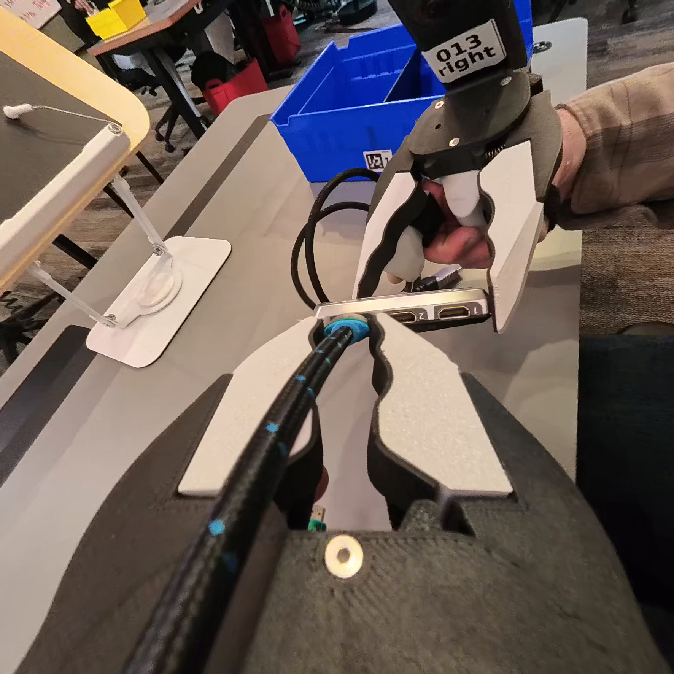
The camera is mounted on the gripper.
The estimated depth of the point at (x=251, y=350) from the camera is 365mm.
The scene depth at the point at (x=82, y=506) is 329mm.
When the point at (x=464, y=114) and the point at (x=423, y=477) are compared by camera distance, the farther is the point at (x=464, y=114).
The depth of the point at (x=186, y=46) is 2293mm.
